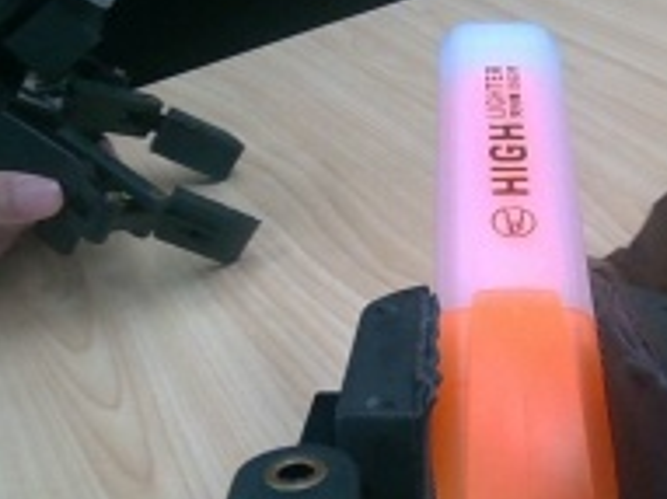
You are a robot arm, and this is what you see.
| the spot at pixel (644, 137) camera depth | 381 millimetres |
| orange highlighter pixel | (518, 291) |
| range to the spot at pixel (431, 186) | 376 millimetres |
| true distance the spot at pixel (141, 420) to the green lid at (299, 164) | Can't see any green lid |
